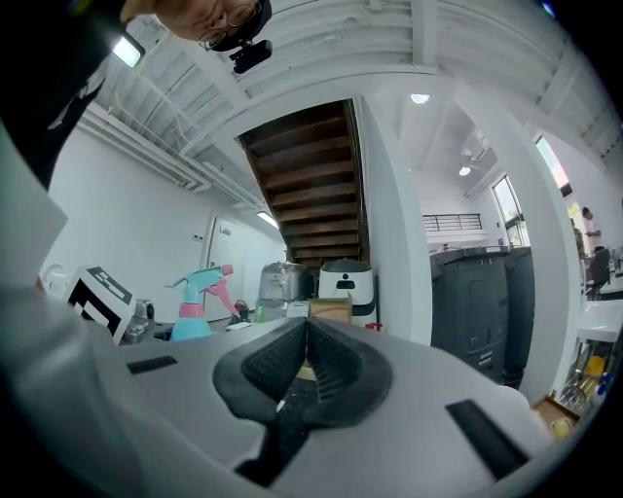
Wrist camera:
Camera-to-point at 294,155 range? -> 150 cm.
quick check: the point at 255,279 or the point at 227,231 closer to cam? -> The point at 227,231.
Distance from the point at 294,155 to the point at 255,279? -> 290 cm.
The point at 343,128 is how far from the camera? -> 128 cm.
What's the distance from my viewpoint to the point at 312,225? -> 223 cm.
